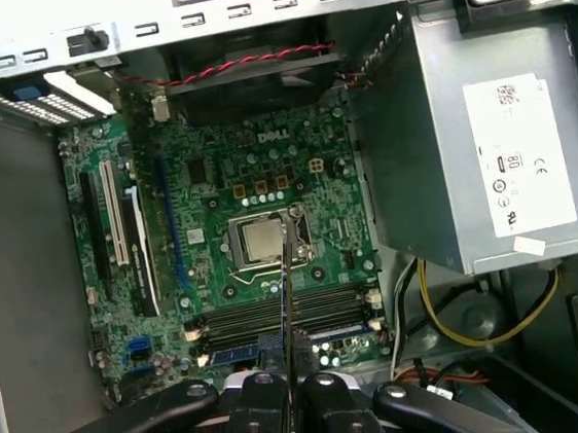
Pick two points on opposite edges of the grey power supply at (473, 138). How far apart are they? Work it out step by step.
Physical span ≈ 12.0 cm
Endpoints: (467, 36), (483, 273)
Apparent span = √((483 − 467)² + (273 − 36)²) = 238 px
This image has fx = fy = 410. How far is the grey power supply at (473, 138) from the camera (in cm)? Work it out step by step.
Distance = focal length × physical span ÷ apparent span = 410 × 12.0 ÷ 238 = 20.7 cm
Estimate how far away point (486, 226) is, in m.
0.20
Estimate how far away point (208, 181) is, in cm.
34.4
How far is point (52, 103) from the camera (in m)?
0.28
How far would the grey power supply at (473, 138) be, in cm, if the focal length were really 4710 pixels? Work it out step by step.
Distance = focal length × physical span ÷ apparent span = 4710 × 12.0 ÷ 238 = 237.5 cm
